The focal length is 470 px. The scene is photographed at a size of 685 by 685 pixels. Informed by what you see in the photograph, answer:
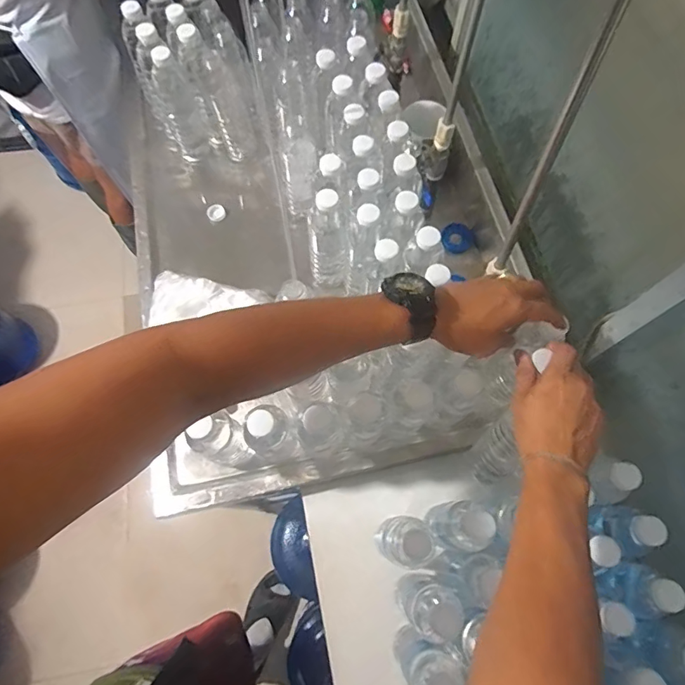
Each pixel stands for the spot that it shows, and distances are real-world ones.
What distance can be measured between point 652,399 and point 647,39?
63.2 cm

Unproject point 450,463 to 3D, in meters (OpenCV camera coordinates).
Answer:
(0.175, 0.198, 0.763)

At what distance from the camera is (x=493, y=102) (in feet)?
3.003

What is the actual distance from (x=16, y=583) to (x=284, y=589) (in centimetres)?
83.5

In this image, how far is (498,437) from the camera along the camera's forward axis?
1.956ft

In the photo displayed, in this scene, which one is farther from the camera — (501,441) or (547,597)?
(501,441)

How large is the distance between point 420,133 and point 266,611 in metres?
1.420

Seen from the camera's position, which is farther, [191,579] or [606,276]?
[191,579]

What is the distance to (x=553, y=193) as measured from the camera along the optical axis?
767 millimetres

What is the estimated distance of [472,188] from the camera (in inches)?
34.21

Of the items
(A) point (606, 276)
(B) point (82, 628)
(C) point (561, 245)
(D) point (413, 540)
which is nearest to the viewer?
(D) point (413, 540)

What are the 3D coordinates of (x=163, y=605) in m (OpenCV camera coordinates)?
(-0.571, 0.841, 1.496)

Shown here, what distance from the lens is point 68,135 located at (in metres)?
1.250

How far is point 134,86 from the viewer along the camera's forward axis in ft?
3.596

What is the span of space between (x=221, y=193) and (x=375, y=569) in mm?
735

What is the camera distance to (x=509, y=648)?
33.2 centimetres

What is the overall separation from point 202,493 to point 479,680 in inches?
19.16

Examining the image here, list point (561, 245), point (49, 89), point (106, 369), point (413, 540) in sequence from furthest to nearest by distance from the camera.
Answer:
1. point (49, 89)
2. point (561, 245)
3. point (413, 540)
4. point (106, 369)

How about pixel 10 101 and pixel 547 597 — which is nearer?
pixel 547 597

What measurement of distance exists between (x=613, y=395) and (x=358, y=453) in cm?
36.9

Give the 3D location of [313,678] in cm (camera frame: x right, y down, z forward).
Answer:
(-7.0, 79.5, 110.5)

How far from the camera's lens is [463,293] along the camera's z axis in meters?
0.483

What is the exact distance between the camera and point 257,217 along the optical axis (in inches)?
35.81
